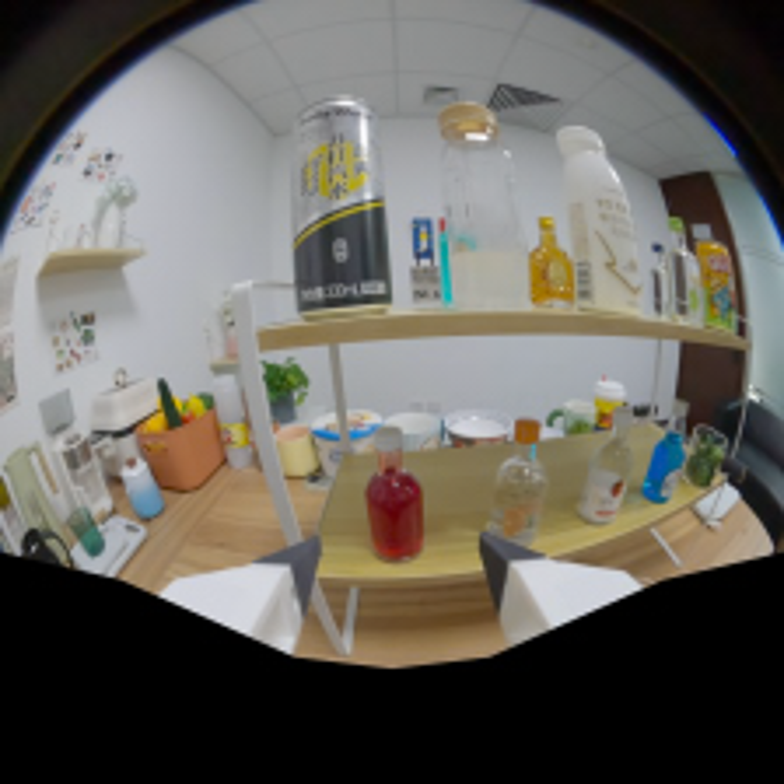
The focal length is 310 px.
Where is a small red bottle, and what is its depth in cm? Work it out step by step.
Pixel: (393, 512)
Edge pixels: (365, 495), (421, 495)
Size in the image = 421 − 365 = 56 px
Physical size ≈ 3.6 cm
Distance = focal length × physical size ÷ size in the image = 310 × 3.6 ÷ 56 = 19.9 cm
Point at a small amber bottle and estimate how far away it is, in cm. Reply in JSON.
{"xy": [551, 267], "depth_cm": 24.4}
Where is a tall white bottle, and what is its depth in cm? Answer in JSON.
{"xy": [600, 215], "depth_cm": 13.1}
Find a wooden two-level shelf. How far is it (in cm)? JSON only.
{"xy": [526, 327], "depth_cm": 13.4}
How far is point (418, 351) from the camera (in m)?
1.98
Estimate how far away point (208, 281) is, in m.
1.14
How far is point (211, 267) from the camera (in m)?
1.15
